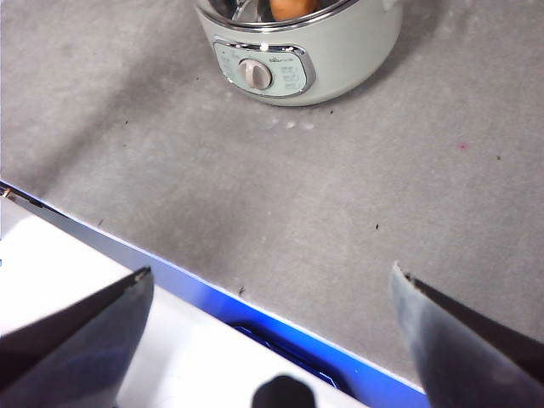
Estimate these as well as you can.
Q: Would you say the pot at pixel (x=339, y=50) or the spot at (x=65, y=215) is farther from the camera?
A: The spot at (x=65, y=215)
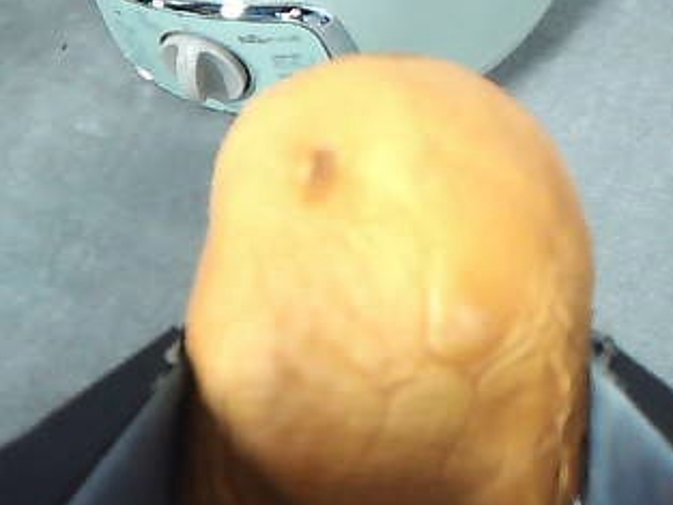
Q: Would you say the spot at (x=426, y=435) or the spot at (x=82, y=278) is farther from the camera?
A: The spot at (x=82, y=278)
